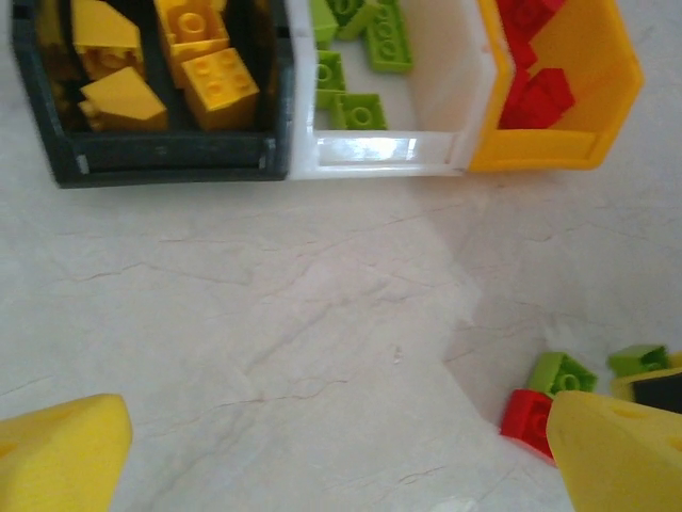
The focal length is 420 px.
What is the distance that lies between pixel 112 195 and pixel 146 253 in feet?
0.131

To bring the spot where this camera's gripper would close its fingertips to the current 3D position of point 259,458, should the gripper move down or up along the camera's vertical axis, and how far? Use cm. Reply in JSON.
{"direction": "down", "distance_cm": 7.5}

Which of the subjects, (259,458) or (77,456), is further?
(259,458)

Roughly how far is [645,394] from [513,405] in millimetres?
72

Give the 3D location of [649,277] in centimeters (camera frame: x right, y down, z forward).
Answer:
(26.1, 1.7, 34.4)

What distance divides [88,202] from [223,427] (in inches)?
5.83

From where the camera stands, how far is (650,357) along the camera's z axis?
0.277 metres

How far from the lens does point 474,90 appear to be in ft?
0.815

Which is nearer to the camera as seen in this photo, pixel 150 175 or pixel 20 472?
pixel 20 472

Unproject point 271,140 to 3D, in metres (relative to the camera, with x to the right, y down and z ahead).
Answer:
(-0.035, -0.063, 0.227)

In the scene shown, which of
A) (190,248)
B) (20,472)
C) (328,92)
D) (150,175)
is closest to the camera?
(20,472)

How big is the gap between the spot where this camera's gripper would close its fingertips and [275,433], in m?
0.159

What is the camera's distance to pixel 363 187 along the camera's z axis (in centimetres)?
29.0

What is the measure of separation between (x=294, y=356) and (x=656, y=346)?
0.243 m

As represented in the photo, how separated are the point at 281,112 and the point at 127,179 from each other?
0.089 m

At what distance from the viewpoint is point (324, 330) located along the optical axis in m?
0.257

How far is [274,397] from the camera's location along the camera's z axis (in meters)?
0.239

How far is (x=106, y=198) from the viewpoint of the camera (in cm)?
24.1

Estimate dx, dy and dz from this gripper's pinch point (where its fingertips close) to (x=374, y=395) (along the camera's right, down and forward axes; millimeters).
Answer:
(23, 49, 162)

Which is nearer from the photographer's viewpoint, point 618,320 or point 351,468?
point 351,468

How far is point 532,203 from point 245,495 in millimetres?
286

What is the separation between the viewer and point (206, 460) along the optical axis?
8.70 inches

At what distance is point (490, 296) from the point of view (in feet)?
0.972

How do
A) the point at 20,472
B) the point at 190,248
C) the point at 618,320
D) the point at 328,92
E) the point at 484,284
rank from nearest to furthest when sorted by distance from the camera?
the point at 20,472
the point at 190,248
the point at 328,92
the point at 484,284
the point at 618,320

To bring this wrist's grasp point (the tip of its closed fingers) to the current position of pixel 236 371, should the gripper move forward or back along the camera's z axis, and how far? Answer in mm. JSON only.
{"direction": "forward", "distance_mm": 144}

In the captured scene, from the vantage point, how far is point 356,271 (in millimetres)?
273

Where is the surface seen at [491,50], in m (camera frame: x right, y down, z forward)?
(0.093, -0.123, 0.246)
